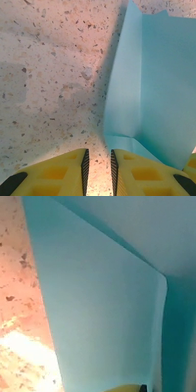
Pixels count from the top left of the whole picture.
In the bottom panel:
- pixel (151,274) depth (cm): 10
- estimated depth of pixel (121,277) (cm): 10
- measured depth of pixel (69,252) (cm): 11
